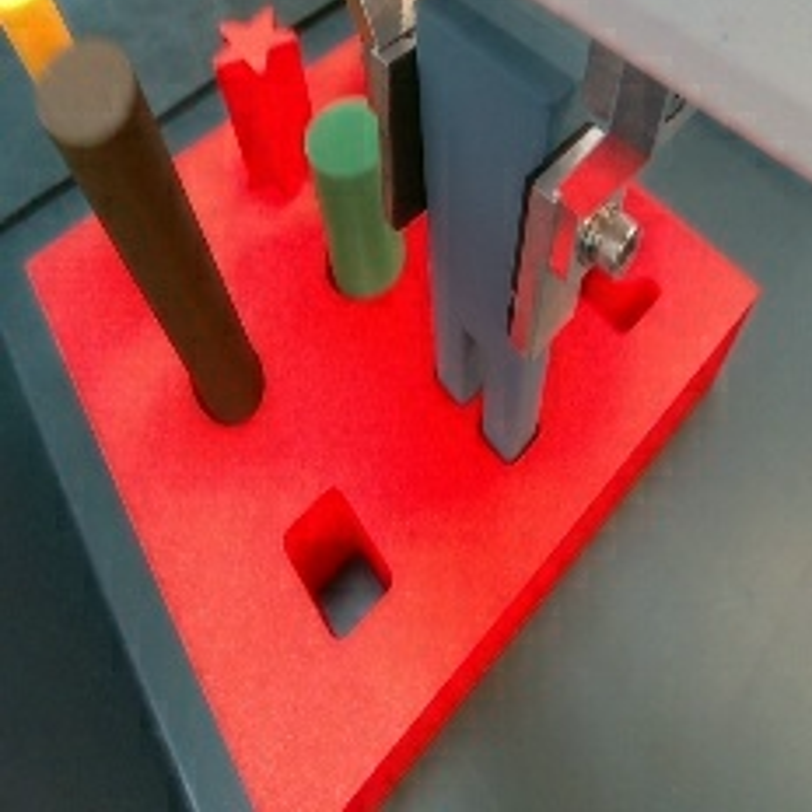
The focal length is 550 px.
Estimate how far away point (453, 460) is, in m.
0.198
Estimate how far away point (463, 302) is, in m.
0.166
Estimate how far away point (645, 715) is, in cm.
20.4
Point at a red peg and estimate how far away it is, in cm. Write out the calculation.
Location: (260, 71)
Endpoints: (229, 110), (305, 96)
Size in the image = sqrt((305 - 229)^2 + (110 - 96)^2) = 77 px
Real size ≈ 3.3 cm
Depth = focal length * real size / size in the image = 550 * 3.3 / 77 = 23.6 cm
